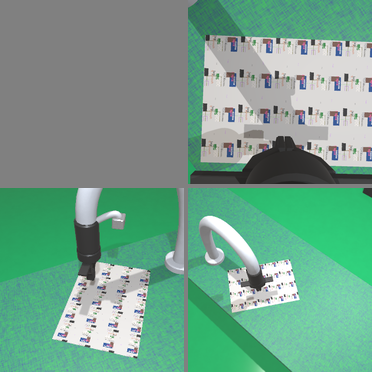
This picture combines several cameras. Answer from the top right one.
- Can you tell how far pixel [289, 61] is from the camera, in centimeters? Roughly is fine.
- Roughly 23cm from the viewpoint.
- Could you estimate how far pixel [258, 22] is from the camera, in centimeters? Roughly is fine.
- About 23cm from the camera.
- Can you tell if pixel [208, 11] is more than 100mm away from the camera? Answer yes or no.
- yes
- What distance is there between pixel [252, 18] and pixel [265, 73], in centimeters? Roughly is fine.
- I get 9cm.
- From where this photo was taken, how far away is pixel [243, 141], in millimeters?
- Pixel [243, 141] sits about 229mm away.
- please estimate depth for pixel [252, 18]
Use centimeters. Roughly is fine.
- 23cm.
